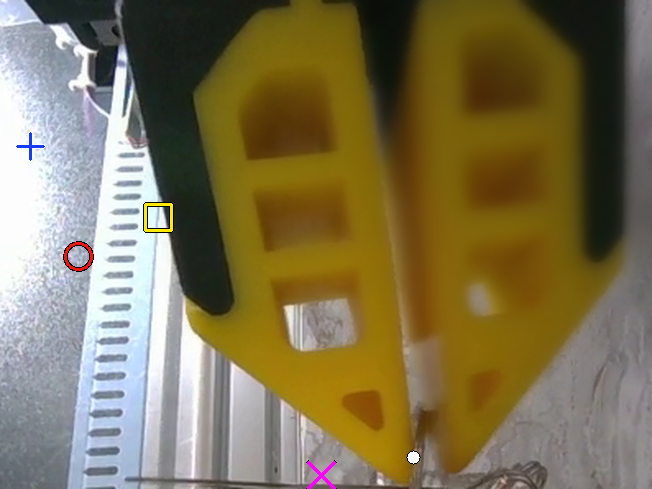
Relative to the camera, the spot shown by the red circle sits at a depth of 43 cm.
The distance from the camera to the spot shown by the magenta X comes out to 36 cm.
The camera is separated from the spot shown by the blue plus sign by 46 cm.
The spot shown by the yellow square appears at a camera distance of 44 cm.
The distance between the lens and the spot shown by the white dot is 8 cm.
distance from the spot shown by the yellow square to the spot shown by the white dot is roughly 37 cm
